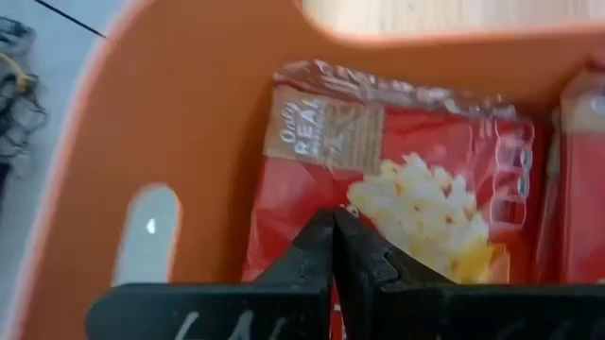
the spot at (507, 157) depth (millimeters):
117
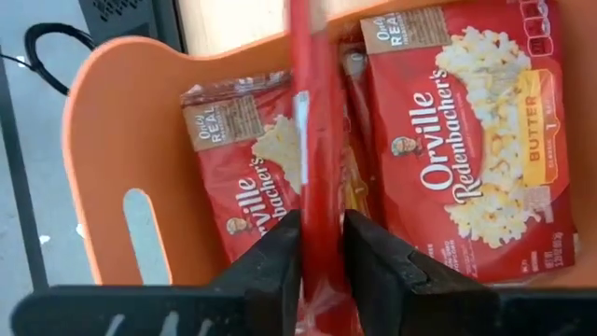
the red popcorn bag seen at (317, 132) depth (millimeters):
91
